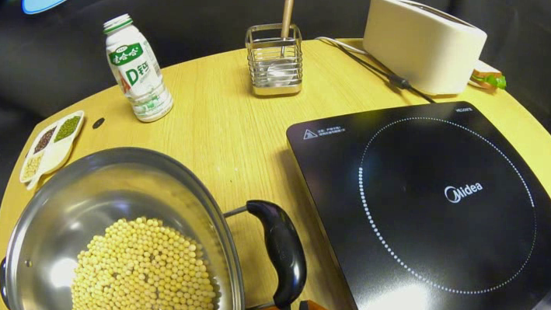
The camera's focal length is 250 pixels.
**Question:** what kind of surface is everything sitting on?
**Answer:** it's all on a light wooden table with a curved edge.

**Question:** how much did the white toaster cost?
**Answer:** can't tell from the photo

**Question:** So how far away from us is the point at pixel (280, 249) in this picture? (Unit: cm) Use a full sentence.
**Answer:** From the lens, the point at pixel (280, 249) is about 12.5cm away.

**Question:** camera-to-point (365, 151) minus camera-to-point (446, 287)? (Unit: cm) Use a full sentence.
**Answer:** The camera's distance to point (365, 151) is greater than its distance to point (446, 287) by 9.3cm.

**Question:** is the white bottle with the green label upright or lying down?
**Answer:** upright

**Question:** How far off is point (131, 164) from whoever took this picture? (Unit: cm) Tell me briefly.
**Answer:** From the lens, point (131, 164) is about 20.4cm away.

